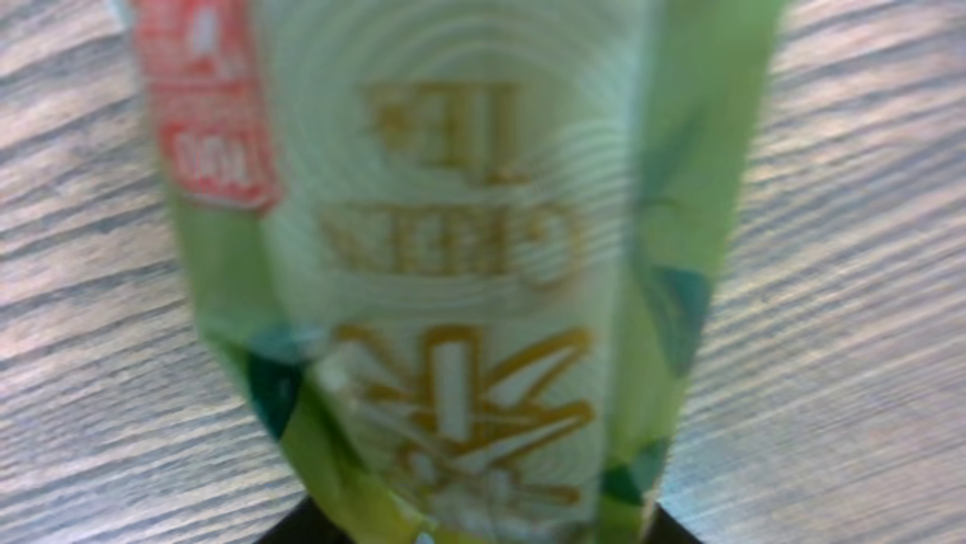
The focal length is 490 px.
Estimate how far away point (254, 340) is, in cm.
9.3
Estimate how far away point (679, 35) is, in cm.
7.9
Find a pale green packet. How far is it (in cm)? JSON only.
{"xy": [455, 163], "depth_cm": 7.8}
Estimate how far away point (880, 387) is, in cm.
10.3
